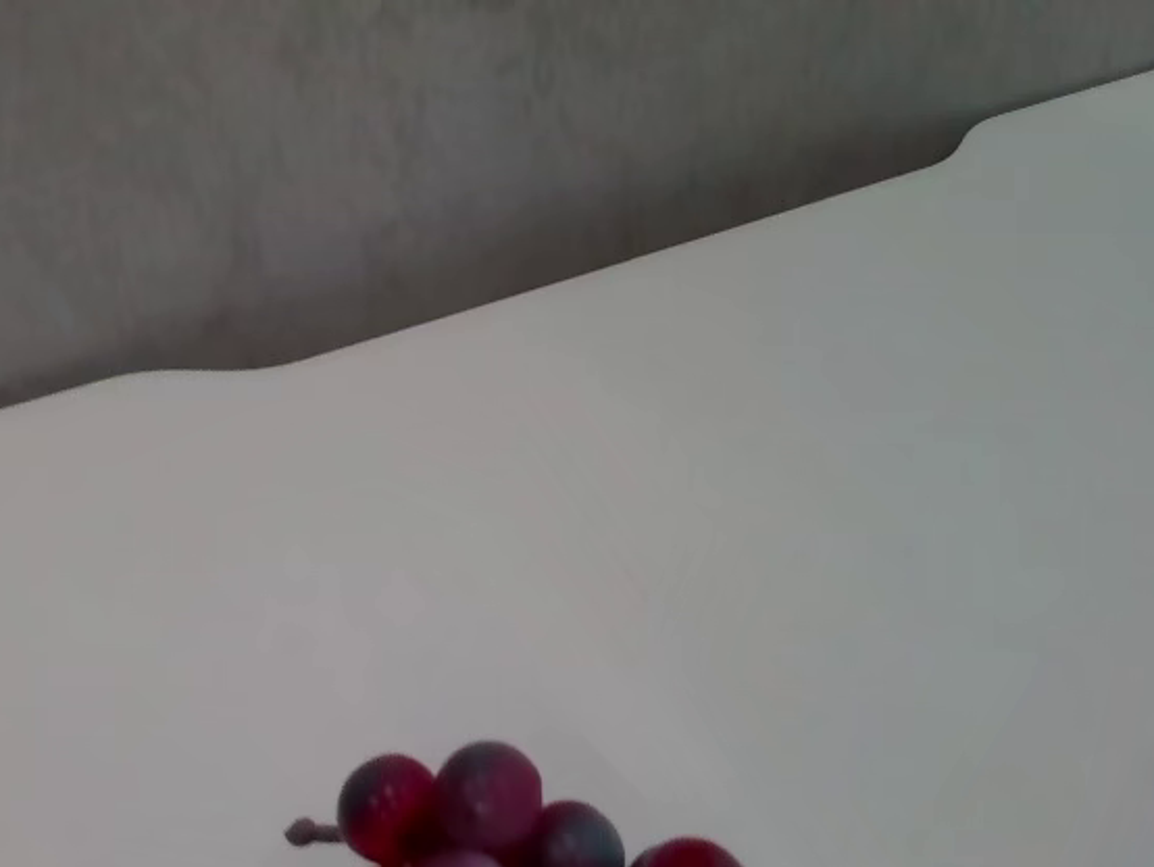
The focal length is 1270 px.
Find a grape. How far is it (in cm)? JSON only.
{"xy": [488, 786], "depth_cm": 21.7}
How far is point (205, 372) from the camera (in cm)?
41.9
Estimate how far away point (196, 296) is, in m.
0.431
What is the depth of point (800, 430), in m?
0.403
